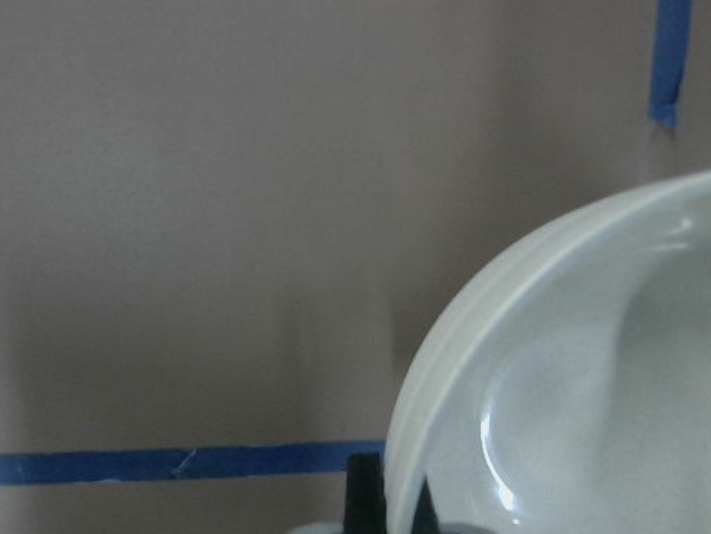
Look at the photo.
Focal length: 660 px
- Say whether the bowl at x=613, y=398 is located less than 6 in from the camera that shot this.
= No
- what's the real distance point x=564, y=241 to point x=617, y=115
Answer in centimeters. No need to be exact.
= 5
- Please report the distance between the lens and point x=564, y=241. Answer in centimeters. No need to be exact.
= 16
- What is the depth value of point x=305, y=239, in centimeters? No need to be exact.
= 19
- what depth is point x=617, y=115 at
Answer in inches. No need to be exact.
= 7
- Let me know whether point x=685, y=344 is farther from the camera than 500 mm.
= No
